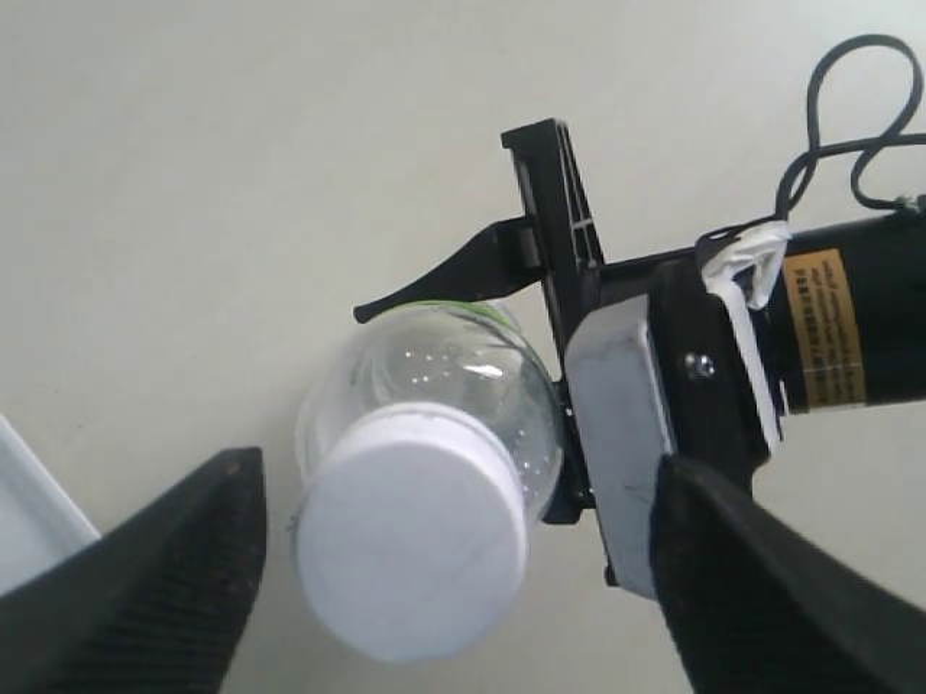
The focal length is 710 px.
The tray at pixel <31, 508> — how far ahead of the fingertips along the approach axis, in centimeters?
17
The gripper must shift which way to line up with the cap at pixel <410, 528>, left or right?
left
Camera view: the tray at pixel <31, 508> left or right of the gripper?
left
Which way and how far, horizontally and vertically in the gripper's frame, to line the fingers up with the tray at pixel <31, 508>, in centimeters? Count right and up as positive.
[-19, -12]
